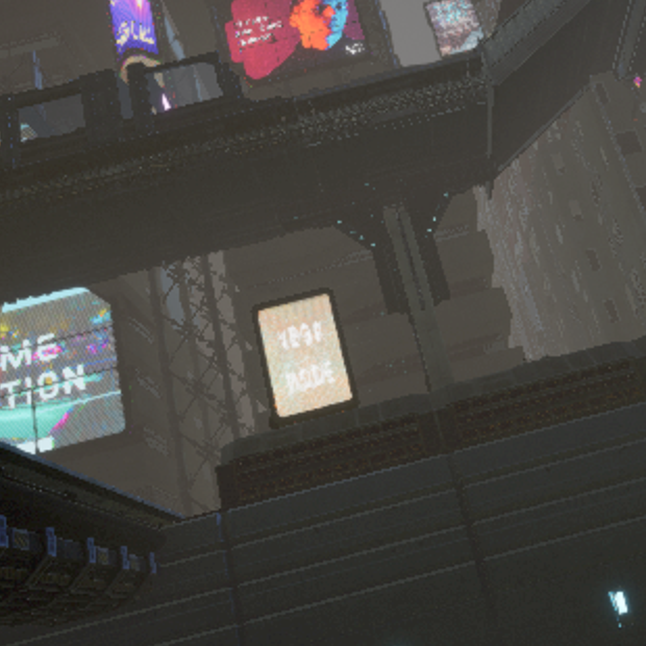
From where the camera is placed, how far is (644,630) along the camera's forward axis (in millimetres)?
13686

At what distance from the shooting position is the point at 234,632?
15.6 meters

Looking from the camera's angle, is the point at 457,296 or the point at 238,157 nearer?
the point at 238,157

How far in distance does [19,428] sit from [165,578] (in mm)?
17421

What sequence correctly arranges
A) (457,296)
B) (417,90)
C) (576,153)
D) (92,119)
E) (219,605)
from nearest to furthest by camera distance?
(219,605), (417,90), (92,119), (457,296), (576,153)

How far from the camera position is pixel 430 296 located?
2186 cm

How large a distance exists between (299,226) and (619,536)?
15569 millimetres

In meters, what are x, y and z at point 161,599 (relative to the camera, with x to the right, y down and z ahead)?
(-3.92, 6.86, 16.39)

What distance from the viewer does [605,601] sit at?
14.2m

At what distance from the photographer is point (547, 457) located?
1583 centimetres

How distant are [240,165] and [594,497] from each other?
15199mm

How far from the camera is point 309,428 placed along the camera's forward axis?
18.4 meters

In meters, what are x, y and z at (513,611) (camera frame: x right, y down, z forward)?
(4.53, 6.89, 14.54)

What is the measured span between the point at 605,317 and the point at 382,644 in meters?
22.8

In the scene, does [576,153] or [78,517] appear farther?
[576,153]

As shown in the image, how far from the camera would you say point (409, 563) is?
1539cm

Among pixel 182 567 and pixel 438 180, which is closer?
pixel 182 567

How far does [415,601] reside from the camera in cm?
1496

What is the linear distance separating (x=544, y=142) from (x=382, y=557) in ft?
106

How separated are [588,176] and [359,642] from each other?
27595 millimetres

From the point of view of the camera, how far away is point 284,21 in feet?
120

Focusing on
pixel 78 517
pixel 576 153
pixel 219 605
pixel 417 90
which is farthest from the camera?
pixel 576 153

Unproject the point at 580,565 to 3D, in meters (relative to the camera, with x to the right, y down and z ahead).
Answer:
(6.15, 5.78, 14.48)
